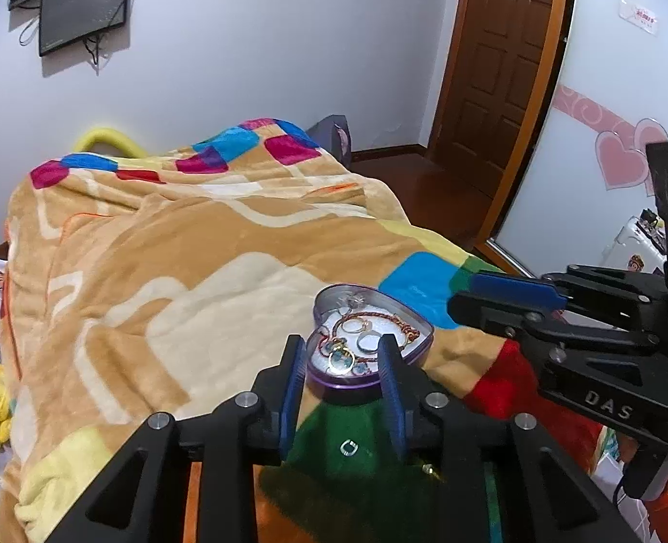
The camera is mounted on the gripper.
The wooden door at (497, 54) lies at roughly 1222 mm from the camera.
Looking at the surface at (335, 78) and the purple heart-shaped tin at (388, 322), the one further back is the surface at (335, 78).
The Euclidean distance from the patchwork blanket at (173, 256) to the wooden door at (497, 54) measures 1963 mm.
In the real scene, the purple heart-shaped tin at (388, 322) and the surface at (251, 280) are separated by 140 mm, point to point.
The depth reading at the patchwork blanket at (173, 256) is 276 mm.
